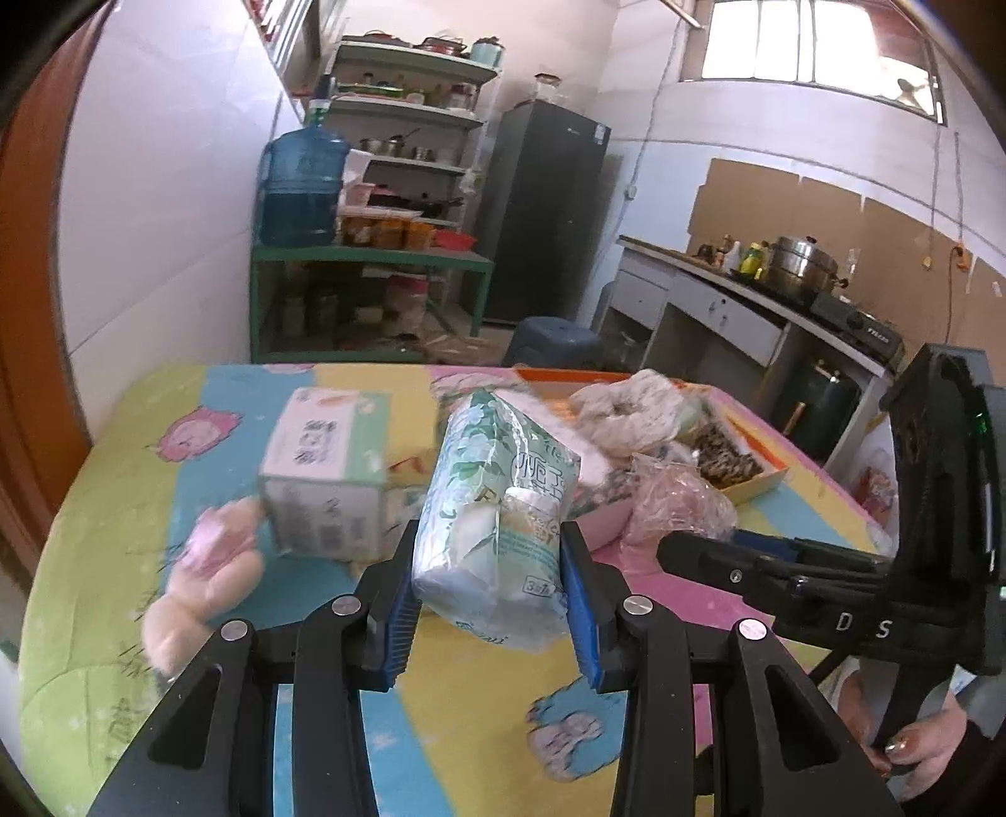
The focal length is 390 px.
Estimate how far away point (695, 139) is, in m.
1.51
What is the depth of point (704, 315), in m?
1.16
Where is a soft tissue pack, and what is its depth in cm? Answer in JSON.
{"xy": [497, 496], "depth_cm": 10.6}
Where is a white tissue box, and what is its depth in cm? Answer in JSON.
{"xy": [327, 477], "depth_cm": 17.7}
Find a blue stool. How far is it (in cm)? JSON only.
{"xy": [554, 339], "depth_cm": 121.7}
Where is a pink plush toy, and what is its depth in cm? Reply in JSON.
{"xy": [207, 578], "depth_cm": 13.1}
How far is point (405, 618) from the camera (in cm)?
8.5
